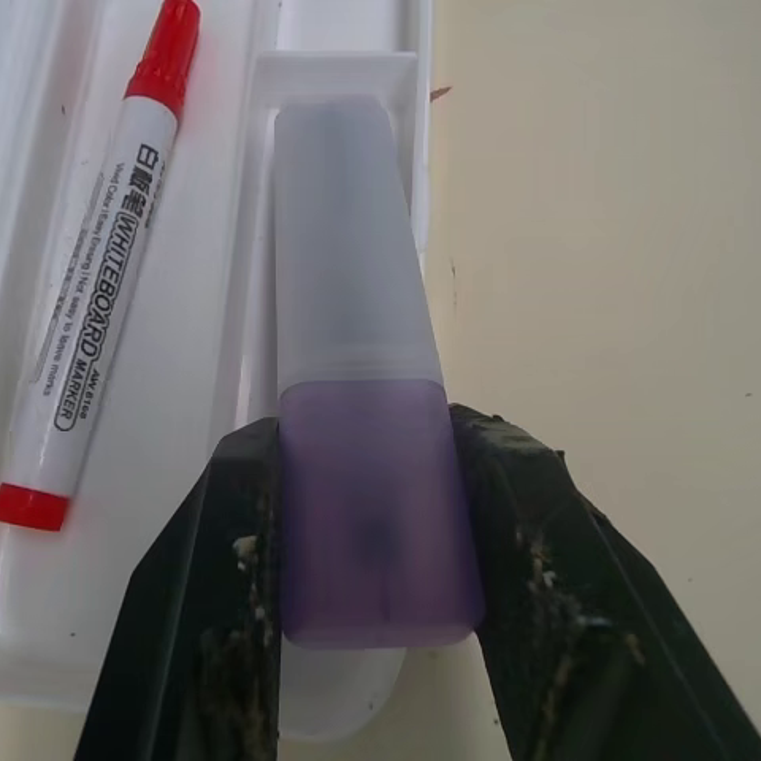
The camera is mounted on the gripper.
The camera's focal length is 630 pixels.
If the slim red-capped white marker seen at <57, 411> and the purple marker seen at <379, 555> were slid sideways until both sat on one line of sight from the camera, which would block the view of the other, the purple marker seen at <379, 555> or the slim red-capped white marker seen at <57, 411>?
The purple marker
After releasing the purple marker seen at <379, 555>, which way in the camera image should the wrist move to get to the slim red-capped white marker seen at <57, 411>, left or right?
Left
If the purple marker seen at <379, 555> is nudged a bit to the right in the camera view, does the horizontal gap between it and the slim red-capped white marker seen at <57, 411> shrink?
No
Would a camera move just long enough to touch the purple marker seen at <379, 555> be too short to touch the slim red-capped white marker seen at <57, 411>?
Yes
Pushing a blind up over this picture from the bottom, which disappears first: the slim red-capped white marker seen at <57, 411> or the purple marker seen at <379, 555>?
The purple marker
